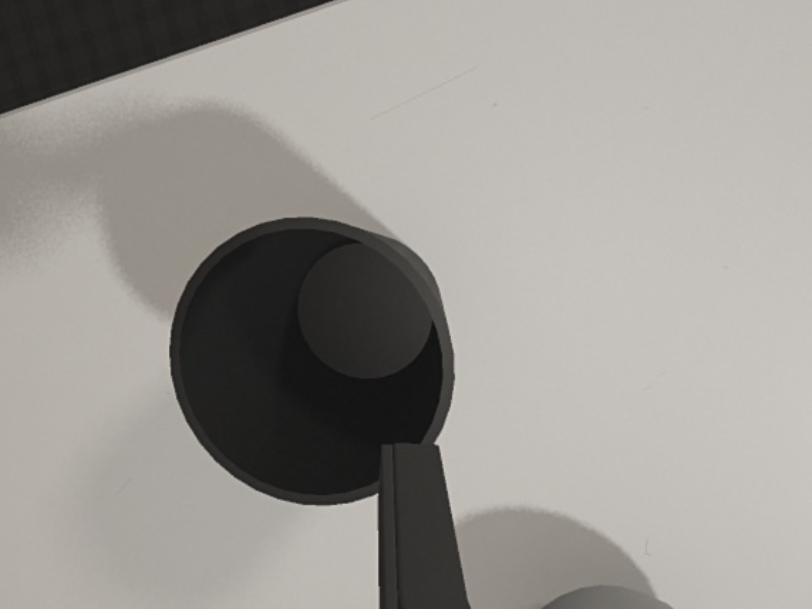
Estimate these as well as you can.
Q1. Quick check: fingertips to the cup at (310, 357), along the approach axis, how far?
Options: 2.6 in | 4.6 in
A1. 4.6 in

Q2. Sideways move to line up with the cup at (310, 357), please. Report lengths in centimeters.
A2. Right by 1.7 cm.

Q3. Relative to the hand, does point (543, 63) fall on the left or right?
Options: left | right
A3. right

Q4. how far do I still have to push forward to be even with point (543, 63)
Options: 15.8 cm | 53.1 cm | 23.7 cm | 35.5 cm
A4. 15.8 cm

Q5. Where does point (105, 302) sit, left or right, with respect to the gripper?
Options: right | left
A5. left

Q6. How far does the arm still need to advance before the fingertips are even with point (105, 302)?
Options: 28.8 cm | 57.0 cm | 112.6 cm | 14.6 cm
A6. 14.6 cm

